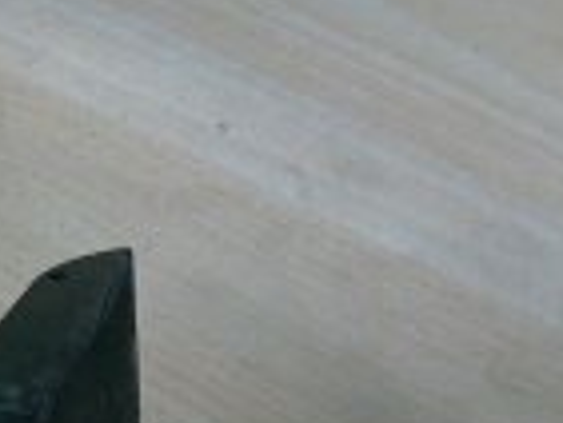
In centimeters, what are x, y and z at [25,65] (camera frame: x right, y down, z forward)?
(-4.8, -2.7, 16.6)

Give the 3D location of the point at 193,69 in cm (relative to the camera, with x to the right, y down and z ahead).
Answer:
(-1.6, -2.6, 16.3)

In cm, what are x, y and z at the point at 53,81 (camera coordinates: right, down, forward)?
(-4.2, -2.4, 16.4)

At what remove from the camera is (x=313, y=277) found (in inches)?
5.67

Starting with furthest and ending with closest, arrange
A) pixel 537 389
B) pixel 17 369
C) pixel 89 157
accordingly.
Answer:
pixel 89 157, pixel 537 389, pixel 17 369

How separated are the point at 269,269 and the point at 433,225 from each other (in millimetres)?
29

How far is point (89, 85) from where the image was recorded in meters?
0.163

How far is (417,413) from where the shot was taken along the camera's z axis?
0.133 m

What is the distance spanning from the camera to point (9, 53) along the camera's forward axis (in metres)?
0.167

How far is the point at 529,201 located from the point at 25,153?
89 mm

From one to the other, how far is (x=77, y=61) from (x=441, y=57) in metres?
0.068

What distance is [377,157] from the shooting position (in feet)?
0.502

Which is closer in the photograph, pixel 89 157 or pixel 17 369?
pixel 17 369

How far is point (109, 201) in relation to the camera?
0.500 ft

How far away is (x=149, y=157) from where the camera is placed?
0.156 metres

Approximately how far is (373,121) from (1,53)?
7.2 centimetres

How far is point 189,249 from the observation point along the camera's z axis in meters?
0.148

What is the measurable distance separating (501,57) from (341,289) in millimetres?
54

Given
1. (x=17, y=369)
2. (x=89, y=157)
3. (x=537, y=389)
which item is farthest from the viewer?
(x=89, y=157)

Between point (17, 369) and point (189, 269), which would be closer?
point (17, 369)

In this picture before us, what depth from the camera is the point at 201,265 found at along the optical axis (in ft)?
0.480

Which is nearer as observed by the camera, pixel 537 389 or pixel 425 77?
pixel 537 389
